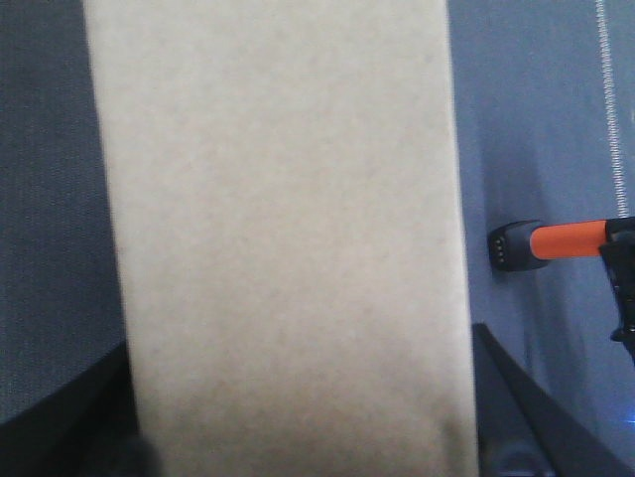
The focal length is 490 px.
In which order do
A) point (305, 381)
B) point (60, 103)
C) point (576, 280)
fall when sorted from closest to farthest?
point (305, 381), point (60, 103), point (576, 280)

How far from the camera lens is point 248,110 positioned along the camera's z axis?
0.248 feet

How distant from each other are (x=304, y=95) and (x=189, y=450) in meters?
0.056

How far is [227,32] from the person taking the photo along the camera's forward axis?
75mm

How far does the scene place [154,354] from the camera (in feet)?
0.245

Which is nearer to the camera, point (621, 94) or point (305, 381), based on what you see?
point (305, 381)

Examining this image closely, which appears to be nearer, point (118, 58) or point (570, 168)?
point (118, 58)

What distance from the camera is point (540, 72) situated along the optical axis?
550mm

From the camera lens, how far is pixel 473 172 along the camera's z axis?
0.462 m

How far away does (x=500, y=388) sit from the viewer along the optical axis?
8.1 centimetres

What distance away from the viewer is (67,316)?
0.262m

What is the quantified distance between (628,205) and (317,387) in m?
0.704

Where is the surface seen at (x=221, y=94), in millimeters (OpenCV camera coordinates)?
(-13, -19, 75)

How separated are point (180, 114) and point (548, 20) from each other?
2.029ft

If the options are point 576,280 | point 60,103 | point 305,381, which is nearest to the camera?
point 305,381

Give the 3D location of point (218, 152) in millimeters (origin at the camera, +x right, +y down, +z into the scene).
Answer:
(-13, -10, 75)

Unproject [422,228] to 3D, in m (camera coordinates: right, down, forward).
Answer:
(0.018, 0.002, 0.076)

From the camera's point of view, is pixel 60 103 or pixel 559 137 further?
pixel 559 137

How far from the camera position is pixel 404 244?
0.075 metres

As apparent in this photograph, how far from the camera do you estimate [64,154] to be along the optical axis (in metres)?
0.269

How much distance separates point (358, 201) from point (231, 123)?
0.023 meters

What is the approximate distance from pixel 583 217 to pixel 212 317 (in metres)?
0.597

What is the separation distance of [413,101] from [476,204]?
0.411m
